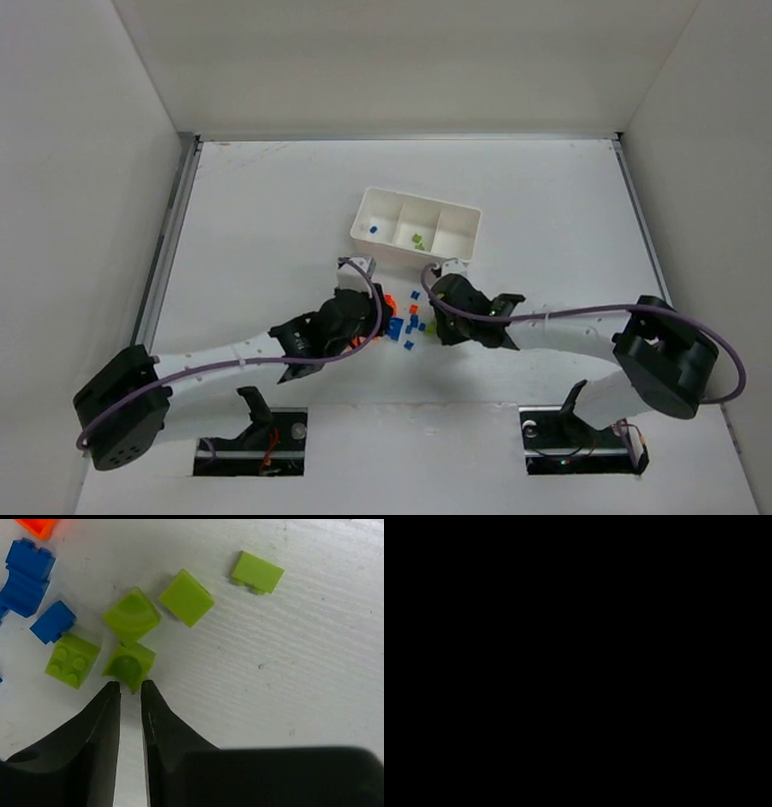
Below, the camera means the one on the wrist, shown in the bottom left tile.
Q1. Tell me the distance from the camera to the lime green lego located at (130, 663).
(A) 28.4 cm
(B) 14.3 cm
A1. B

